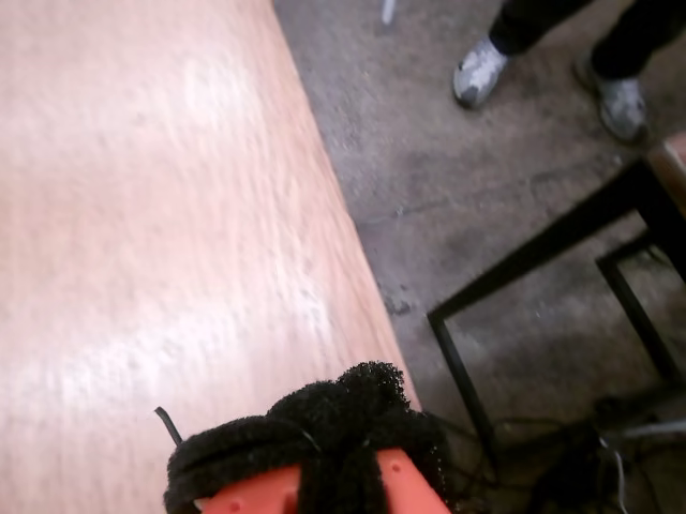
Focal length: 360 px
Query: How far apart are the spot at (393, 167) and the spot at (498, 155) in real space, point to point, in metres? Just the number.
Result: 0.293
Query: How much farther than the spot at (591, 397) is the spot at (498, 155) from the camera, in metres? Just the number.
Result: 0.170
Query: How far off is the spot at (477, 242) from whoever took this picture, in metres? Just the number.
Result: 0.951
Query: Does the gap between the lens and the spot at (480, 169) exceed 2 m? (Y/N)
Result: N
